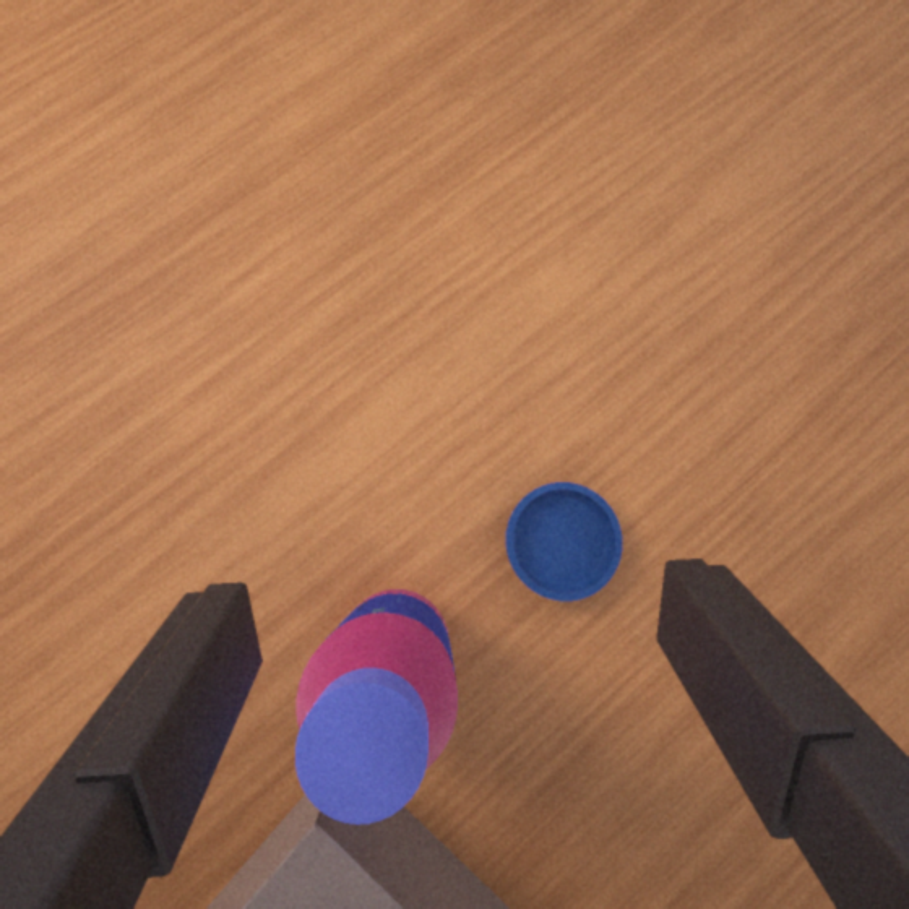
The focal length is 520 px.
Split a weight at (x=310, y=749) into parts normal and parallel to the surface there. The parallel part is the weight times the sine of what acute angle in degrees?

0

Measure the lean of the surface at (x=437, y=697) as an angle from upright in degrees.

25

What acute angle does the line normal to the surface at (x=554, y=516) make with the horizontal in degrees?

90

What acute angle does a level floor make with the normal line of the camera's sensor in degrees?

82

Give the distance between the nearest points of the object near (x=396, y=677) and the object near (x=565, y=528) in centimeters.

4

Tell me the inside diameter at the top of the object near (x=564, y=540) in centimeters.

5

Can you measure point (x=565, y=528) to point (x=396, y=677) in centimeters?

13

